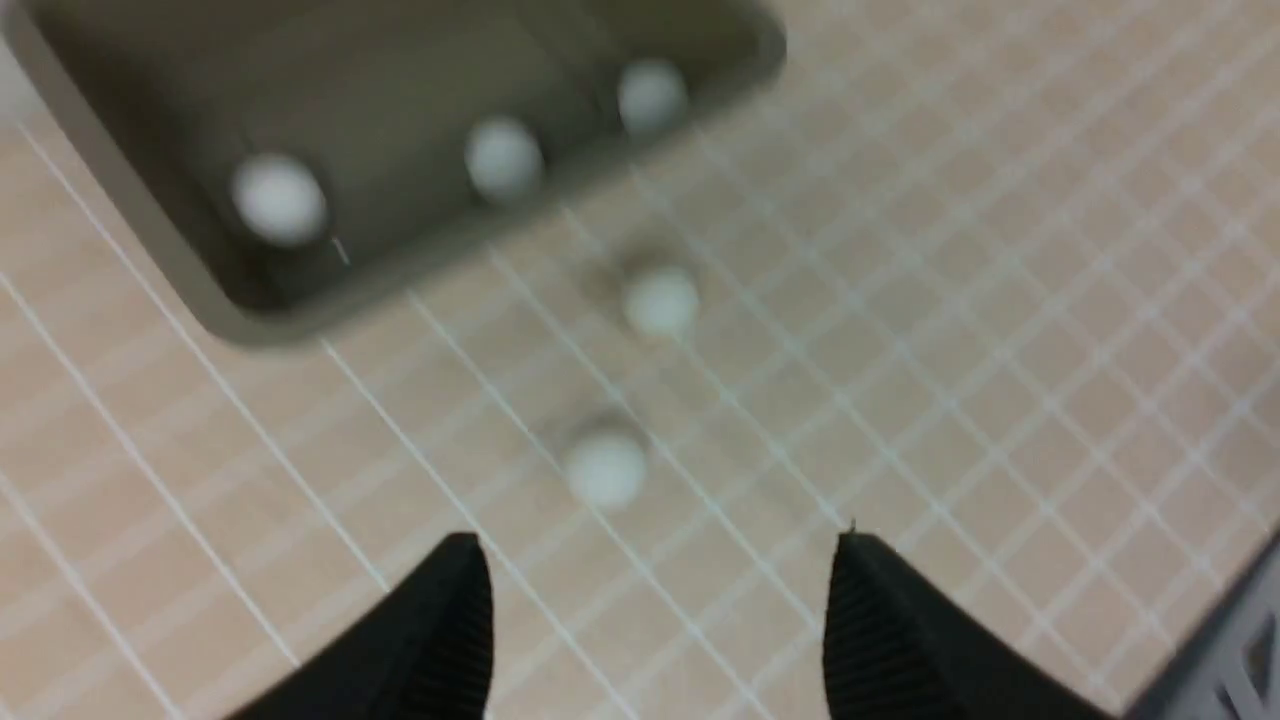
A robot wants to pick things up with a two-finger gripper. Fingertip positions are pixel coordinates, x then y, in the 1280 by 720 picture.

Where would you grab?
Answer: [[558, 426], [647, 511]]

